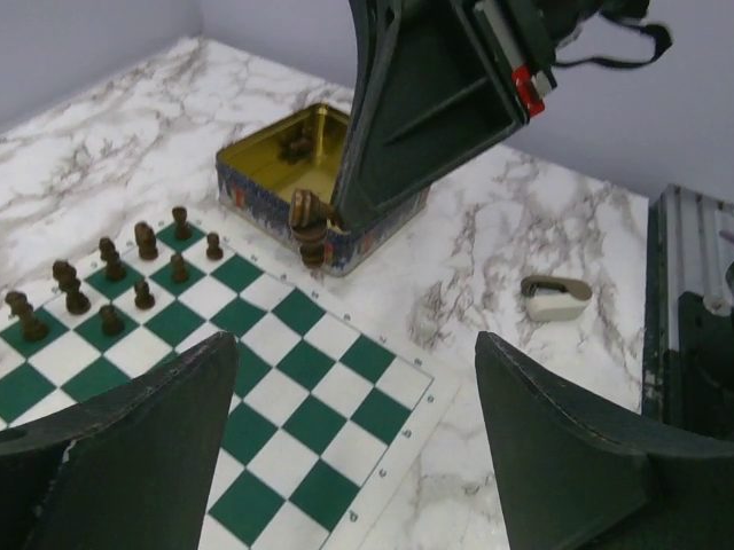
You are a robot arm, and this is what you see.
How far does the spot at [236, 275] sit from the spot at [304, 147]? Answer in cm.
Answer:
21cm
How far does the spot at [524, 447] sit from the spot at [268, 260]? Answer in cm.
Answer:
40cm
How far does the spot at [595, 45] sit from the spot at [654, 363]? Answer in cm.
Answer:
39cm
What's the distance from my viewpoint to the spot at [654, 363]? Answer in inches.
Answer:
18in
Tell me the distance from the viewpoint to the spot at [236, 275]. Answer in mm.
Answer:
461mm
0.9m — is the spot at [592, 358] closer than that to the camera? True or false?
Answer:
true
